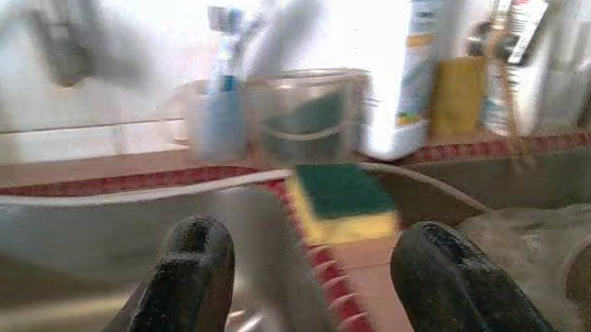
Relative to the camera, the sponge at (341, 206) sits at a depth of 35 cm.
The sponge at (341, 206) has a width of 8 cm.
